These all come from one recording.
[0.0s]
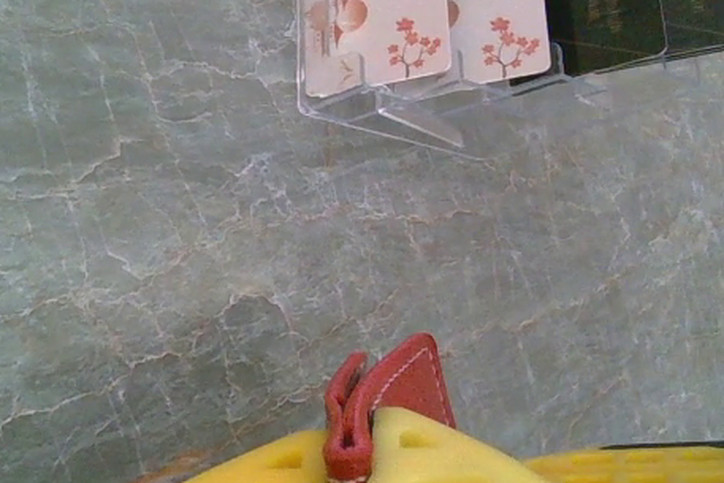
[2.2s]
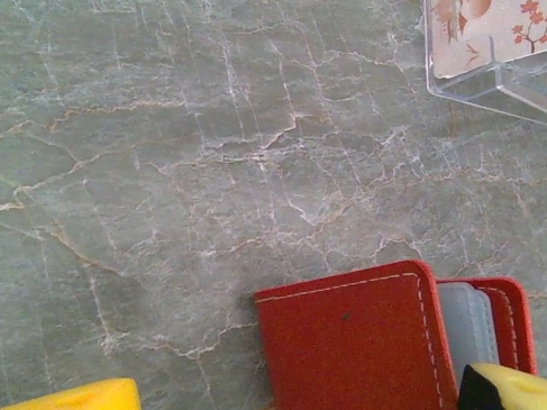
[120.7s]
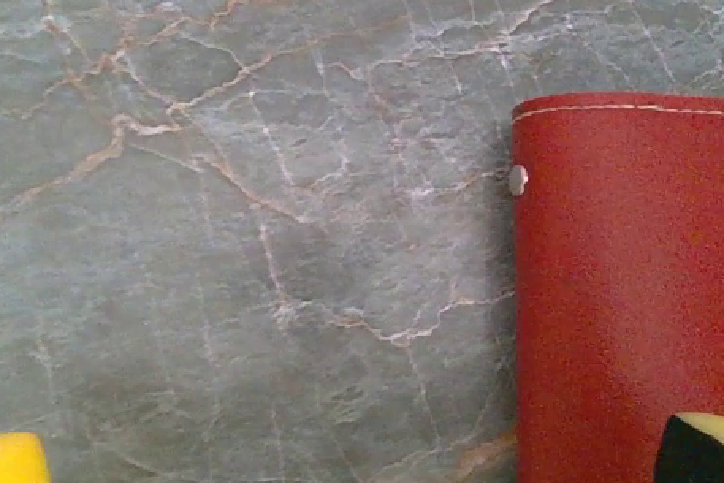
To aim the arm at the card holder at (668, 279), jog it 6.0 cm right and 1.0 cm up.
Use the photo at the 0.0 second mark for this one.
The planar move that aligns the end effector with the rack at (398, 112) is 1.7 cm right and 0.5 cm up.
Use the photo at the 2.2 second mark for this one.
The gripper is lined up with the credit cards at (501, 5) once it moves 8.3 cm right and 7.5 cm up.
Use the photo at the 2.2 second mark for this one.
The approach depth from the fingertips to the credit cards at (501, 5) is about 13.5 cm.
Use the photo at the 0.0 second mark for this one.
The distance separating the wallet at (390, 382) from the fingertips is 1.9 cm.
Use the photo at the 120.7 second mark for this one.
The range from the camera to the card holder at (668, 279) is 11.7 cm.
